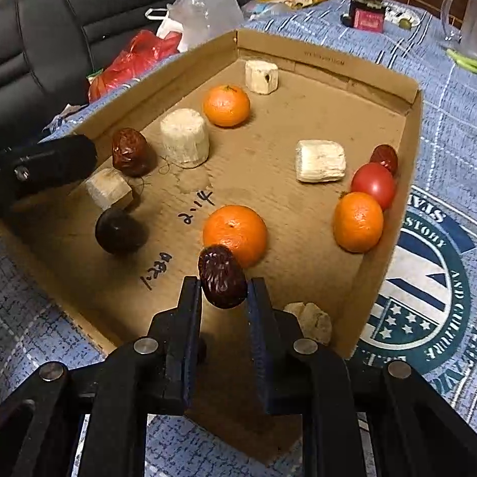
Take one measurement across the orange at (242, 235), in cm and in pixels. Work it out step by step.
Actual size ~ 3.4 cm
Edge pixels: (209, 217), (265, 249)
Apparent size = sqrt((265 - 209)**2 + (249 - 217)**2) = 64 px
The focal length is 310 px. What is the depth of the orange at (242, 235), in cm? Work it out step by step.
Depth = focal length * actual size / apparent size = 310 * 3.4 / 64 = 16.5 cm
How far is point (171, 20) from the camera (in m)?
0.72
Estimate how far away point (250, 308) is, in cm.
10.4
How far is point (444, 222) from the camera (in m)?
0.18
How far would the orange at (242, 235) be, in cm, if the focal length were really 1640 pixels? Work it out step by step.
Depth = focal length * actual size / apparent size = 1640 * 3.4 / 64 = 87.1 cm
